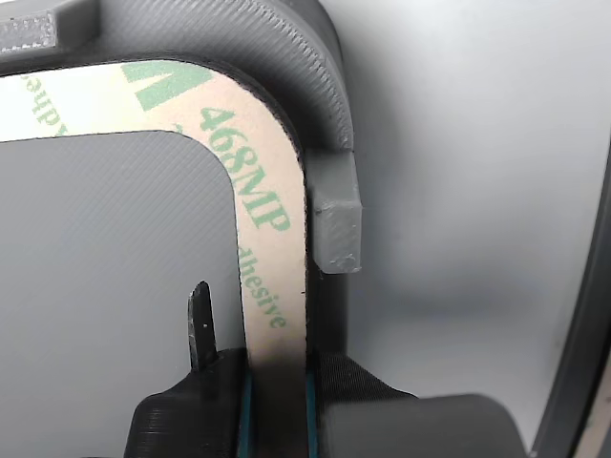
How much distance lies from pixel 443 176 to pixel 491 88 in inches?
1.09

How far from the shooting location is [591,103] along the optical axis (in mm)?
162

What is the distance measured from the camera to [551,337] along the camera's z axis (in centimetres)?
20.3

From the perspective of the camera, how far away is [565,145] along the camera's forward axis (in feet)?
0.553

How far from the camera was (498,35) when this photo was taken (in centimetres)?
15.3

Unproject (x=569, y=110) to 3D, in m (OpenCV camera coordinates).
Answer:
(0.069, -0.036, 0.163)

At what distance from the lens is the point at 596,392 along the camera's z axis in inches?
8.46

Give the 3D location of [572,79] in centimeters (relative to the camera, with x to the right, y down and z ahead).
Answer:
(6.9, -4.4, 15.9)

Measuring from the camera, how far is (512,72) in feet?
0.519

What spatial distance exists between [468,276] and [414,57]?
6.8 cm

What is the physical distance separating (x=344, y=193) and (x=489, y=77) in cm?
7.9

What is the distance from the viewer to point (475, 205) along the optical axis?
0.178 metres

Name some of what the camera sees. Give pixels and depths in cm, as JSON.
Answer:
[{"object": "gray box wall", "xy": [319, 86], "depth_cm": 10.8}]

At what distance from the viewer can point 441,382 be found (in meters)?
0.211

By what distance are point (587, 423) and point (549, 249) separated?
0.085m
